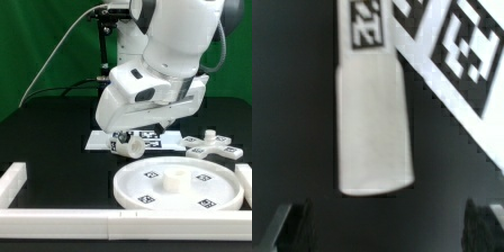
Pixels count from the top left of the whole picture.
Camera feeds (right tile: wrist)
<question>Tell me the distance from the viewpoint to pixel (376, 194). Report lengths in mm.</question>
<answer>About 132 mm.</answer>
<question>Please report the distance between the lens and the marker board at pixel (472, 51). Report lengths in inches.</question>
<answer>About 5.7 in.</answer>
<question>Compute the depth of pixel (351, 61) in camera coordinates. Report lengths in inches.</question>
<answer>About 4.0 in.</answer>
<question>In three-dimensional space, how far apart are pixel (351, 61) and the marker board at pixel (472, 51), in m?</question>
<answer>About 0.101 m.</answer>
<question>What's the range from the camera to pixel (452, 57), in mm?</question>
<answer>About 143 mm.</answer>
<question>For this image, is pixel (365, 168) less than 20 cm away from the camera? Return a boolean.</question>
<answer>True</answer>
